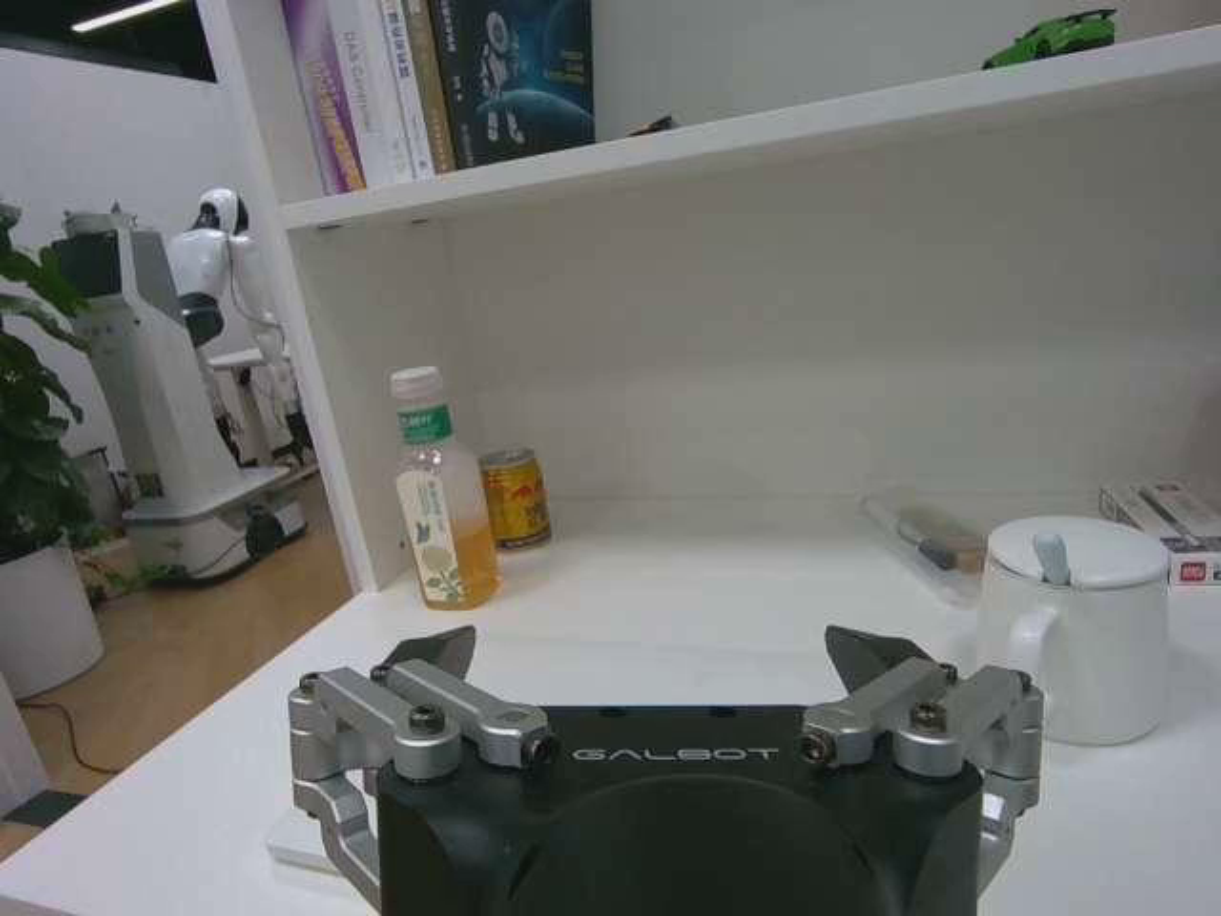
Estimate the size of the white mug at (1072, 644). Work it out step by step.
Real size ≈ 12.2 cm
Opposite edges: (1072, 516), (1072, 743)
Apparent size = 743 - 516 = 227 px
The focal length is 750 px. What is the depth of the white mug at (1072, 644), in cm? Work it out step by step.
Distance = focal length · real size / apparent size = 750 · 12.2 / 227 = 40.3 cm
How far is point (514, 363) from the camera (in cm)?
83.5
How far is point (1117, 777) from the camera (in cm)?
36.4
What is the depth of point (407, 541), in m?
0.735
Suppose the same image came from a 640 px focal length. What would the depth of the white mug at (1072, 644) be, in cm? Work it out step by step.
Distance = focal length · real size / apparent size = 640 · 12.2 / 227 = 34.4 cm
